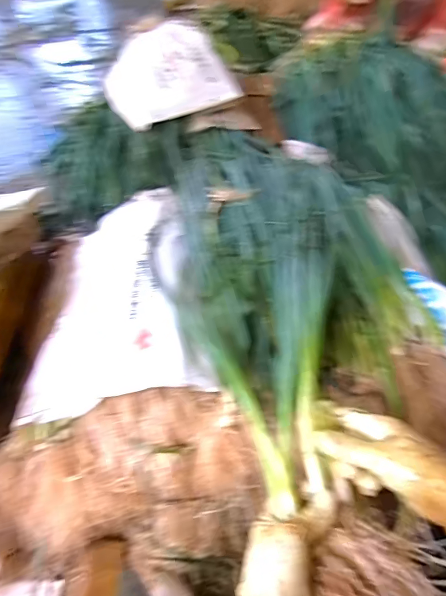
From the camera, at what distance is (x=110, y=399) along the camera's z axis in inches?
22.69

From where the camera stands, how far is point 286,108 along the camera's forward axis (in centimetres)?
144.1

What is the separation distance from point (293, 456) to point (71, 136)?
1316 millimetres

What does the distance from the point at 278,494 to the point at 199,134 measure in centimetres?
99.3

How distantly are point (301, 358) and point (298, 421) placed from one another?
7.9 centimetres

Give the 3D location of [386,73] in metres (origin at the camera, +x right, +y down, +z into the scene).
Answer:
(0.485, -0.663, 1.230)

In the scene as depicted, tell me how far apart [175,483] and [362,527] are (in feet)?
0.888

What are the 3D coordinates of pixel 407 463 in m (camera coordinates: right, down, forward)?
(0.152, 0.136, 0.341)

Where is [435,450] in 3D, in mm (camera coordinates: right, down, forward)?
(178, 127, 348)

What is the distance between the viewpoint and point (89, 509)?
0.597 meters

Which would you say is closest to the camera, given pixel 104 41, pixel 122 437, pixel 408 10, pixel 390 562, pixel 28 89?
pixel 390 562

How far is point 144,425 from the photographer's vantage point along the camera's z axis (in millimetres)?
569

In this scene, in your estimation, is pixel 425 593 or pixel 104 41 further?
pixel 104 41

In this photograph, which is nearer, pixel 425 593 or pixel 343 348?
pixel 425 593

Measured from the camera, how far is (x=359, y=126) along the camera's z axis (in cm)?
123.6

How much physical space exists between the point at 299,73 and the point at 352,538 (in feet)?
5.165

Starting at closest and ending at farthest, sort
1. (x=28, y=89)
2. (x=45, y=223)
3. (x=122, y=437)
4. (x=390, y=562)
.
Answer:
(x=390, y=562) → (x=122, y=437) → (x=45, y=223) → (x=28, y=89)

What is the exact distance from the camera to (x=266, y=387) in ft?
1.694

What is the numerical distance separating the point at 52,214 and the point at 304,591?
1.095 metres

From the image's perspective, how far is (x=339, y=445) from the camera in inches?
14.63

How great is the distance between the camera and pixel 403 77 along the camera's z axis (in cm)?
121.5

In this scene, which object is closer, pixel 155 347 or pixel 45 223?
pixel 155 347

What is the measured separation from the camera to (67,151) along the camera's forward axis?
1325 millimetres
